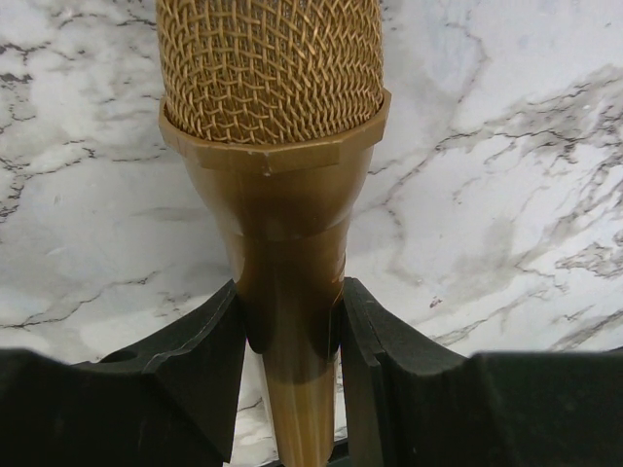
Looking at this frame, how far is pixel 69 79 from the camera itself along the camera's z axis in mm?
100

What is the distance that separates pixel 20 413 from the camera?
1.39 inches

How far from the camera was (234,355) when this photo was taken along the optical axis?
0.111m

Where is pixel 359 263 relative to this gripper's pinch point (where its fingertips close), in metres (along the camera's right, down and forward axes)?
(0.027, -0.008, 0.020)

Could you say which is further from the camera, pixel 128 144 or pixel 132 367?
pixel 128 144

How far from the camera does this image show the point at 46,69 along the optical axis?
3.84 inches

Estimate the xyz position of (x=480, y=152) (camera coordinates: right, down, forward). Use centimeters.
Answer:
(6.9, -3.6, 15.7)

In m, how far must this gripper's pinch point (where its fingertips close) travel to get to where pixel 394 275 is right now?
0.055

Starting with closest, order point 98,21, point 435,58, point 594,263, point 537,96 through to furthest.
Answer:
1. point 98,21
2. point 435,58
3. point 537,96
4. point 594,263

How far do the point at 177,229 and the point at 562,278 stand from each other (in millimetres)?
223

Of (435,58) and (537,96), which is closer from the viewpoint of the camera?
(435,58)

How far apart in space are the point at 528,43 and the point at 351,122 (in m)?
0.107

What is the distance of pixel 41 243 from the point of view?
4.75 inches

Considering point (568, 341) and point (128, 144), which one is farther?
point (568, 341)

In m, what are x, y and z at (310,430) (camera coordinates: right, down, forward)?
(-0.002, 0.083, 0.163)

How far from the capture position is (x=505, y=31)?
0.434 feet

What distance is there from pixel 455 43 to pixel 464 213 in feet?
0.243

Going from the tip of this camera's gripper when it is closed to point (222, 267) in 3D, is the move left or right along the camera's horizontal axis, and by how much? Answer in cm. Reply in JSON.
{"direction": "left", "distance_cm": 2.9}

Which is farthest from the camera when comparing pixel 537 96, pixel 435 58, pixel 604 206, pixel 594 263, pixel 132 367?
pixel 594 263

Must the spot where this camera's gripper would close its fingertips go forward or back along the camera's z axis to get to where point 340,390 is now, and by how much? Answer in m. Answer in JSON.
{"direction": "forward", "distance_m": 0.067}

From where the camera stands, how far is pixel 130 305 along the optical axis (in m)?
0.143

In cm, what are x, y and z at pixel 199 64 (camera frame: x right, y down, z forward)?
(-2.0, -3.1, 6.7)

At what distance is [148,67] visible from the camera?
0.105 metres

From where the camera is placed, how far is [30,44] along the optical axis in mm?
94

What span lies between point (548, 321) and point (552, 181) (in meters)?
0.118

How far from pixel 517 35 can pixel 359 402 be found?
13.6 centimetres
